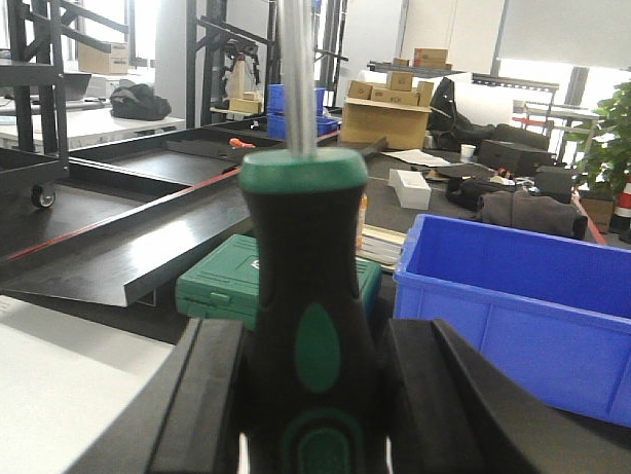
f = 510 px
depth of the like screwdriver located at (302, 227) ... 9.3 cm
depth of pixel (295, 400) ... 9.7 cm
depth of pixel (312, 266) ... 9.7 cm
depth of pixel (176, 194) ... 146.9 cm
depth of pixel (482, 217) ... 142.0 cm
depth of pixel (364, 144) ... 263.6 cm
